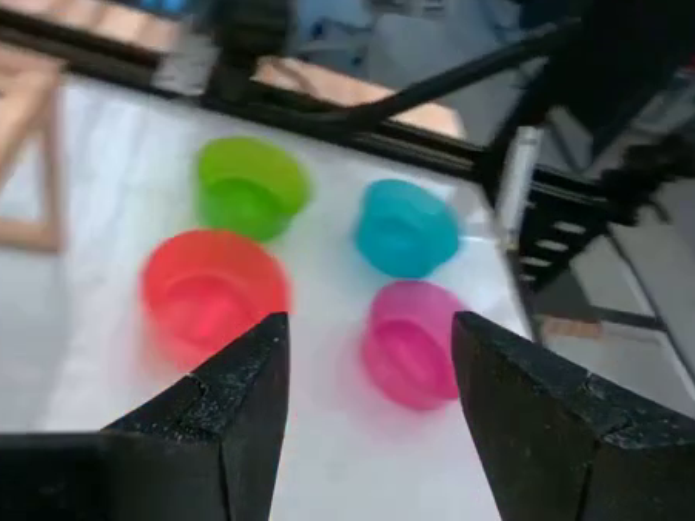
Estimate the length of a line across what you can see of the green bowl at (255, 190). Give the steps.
Real span ~ 11.3 cm
Edge pixels: (195, 171), (305, 202)
Apparent span = sqrt((305 - 195)**2 + (202 - 171)**2) = 114 px
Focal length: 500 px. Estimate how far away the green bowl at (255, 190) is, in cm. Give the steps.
Distance from the camera = focal length * real span / apparent span = 500 * 11.3 / 114 = 49.6 cm
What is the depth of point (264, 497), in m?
0.081
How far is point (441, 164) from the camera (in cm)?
70.1
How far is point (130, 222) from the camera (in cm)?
46.8
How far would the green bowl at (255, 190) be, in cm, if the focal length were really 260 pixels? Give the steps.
Distance from the camera = focal length * real span / apparent span = 260 * 11.3 / 114 = 25.8 cm
